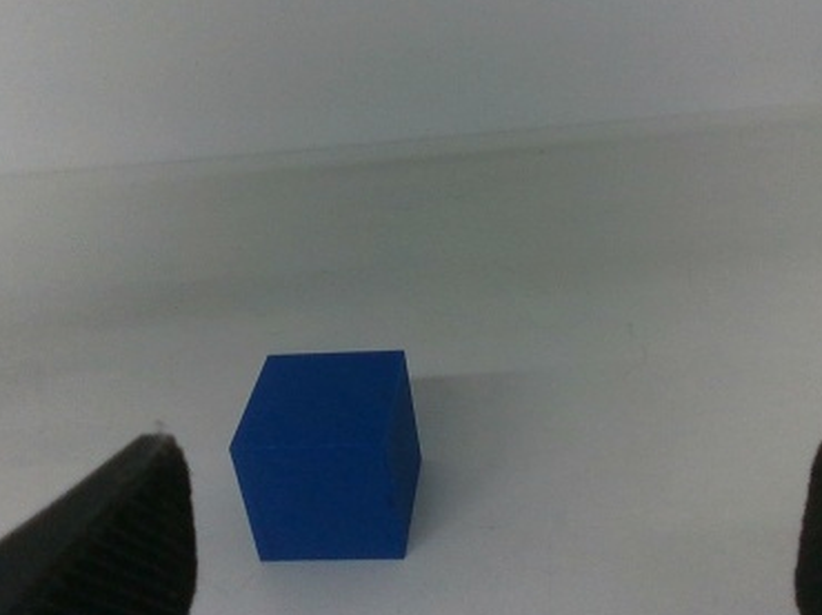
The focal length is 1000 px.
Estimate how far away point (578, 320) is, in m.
0.446
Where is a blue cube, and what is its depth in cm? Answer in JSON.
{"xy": [327, 456], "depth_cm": 30.8}
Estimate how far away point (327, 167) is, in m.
0.623
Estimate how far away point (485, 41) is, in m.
0.609
